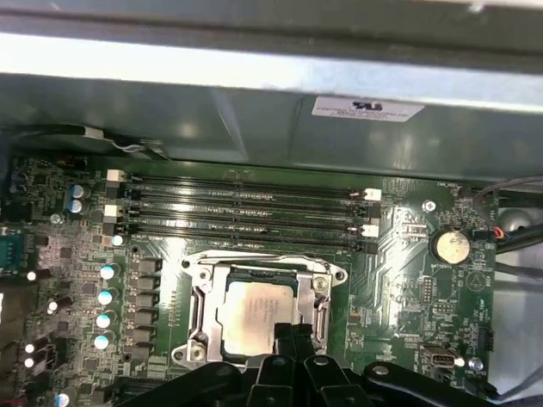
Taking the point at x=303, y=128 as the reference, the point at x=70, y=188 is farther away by 83 millimetres.
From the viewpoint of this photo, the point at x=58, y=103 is 130 millimetres away.
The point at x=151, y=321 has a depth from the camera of 200 millimetres.
